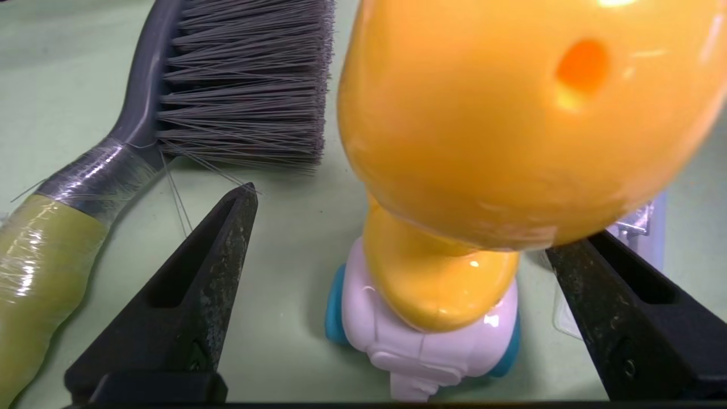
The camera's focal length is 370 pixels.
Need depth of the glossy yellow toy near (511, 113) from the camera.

Approximately 40 mm.

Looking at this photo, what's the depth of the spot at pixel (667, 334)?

Approximately 67 mm.

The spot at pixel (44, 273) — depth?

Approximately 110 mm.

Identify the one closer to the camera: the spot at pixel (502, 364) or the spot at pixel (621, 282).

The spot at pixel (621, 282).

